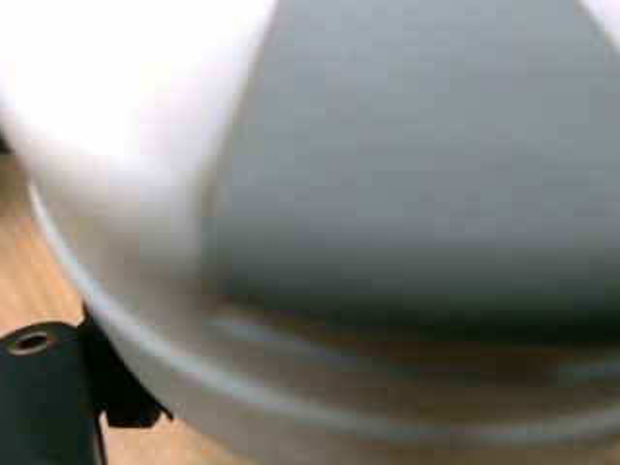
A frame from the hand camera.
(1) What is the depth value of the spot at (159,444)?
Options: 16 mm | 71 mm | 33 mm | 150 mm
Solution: 150 mm
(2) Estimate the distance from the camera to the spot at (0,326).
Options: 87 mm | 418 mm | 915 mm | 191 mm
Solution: 191 mm
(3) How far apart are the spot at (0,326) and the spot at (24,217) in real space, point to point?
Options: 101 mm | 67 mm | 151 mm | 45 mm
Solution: 67 mm
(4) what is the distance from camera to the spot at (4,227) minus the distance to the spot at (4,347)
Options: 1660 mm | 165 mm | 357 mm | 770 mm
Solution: 165 mm
